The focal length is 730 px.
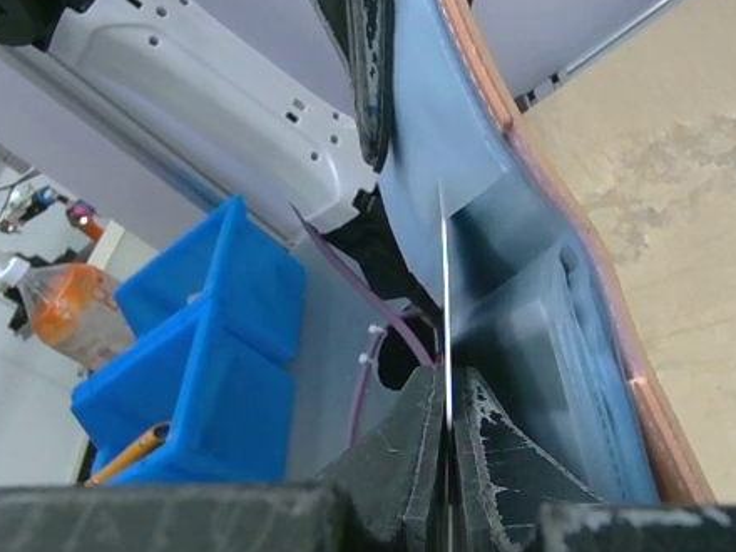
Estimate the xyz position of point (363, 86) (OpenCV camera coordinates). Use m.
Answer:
(-0.001, -0.041, 0.158)

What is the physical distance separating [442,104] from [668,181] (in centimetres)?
42.8

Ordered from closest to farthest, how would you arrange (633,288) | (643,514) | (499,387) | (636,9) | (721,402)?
1. (643,514)
2. (499,387)
3. (721,402)
4. (633,288)
5. (636,9)

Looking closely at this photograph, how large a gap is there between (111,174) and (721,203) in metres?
0.695

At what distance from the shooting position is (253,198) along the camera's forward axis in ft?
2.704

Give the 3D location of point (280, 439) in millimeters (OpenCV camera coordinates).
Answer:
(-73, 139, 638)

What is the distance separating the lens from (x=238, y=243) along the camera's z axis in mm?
718

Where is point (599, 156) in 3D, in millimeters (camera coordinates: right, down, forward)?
(188, -97, 570)

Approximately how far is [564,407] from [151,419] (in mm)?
675

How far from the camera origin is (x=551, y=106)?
2.177 ft

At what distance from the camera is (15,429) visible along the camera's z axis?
2.895 meters

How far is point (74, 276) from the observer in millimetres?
870

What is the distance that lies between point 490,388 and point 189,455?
17.92 inches

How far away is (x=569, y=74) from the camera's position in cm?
71.0

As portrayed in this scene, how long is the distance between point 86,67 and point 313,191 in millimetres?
145

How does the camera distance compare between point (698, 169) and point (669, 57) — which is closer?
point (698, 169)

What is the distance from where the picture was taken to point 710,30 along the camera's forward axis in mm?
558

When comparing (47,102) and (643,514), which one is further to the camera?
(47,102)

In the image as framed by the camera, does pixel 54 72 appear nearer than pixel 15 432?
Yes

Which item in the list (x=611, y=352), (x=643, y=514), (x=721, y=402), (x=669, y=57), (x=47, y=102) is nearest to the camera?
(x=643, y=514)

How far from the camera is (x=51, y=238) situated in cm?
156.3

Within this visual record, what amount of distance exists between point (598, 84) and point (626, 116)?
68mm

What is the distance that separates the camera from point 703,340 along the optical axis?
40.6 centimetres
